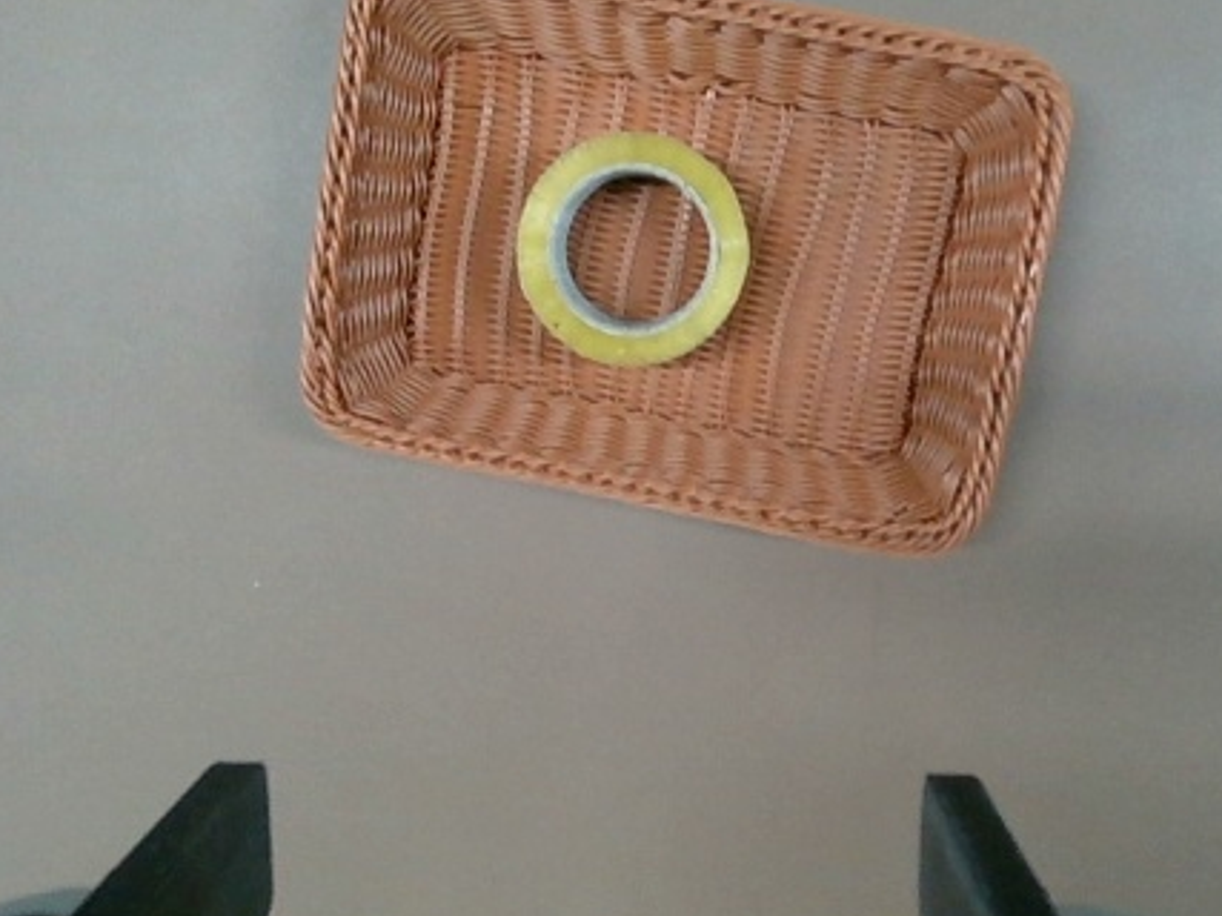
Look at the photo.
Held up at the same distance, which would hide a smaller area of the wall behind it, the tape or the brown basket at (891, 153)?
the tape
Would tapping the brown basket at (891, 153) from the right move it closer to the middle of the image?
yes
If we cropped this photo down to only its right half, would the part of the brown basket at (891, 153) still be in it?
yes
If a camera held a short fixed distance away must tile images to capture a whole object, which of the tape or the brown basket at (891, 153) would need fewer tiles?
the tape
